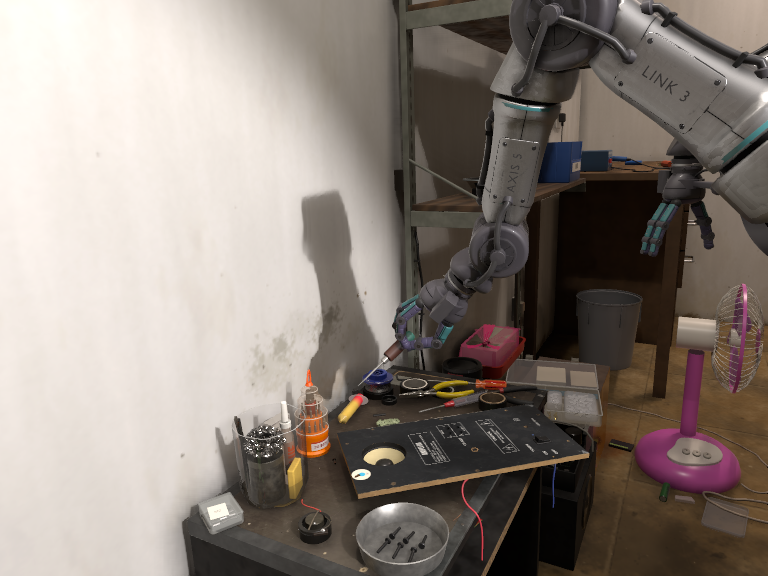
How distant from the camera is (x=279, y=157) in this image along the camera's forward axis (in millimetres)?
796

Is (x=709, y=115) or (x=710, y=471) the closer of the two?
(x=709, y=115)

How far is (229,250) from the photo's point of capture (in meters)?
0.725

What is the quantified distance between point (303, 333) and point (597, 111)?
7.844 ft

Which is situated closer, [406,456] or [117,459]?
[117,459]

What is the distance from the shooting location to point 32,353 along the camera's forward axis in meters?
0.514

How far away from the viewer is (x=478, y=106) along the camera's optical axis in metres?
1.498

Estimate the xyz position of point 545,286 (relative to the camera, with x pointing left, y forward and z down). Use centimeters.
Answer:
(-69.7, 242.6, -0.6)

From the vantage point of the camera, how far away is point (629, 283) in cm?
241.5

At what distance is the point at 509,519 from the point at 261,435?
410mm

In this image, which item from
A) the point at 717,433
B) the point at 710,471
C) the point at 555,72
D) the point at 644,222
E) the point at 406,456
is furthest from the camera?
the point at 644,222

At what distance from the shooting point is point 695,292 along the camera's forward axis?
272.6 cm

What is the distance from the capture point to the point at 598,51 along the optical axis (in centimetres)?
44.6

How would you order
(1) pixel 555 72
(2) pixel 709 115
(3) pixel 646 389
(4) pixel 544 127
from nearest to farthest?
(2) pixel 709 115 < (1) pixel 555 72 < (4) pixel 544 127 < (3) pixel 646 389

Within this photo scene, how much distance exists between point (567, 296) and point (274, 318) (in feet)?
6.562

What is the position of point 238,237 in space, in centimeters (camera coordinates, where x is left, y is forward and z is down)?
(19.1, 73.7, -6.6)

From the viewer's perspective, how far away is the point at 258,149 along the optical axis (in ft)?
2.482

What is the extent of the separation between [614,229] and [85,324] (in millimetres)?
2256

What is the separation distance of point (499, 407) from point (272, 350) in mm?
373

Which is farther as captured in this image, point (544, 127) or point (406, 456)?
point (406, 456)

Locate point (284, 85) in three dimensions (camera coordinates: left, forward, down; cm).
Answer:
(14.0, 79.3, -28.5)

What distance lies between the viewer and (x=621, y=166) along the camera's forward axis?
7.316 ft

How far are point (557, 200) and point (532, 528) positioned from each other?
174.6 centimetres
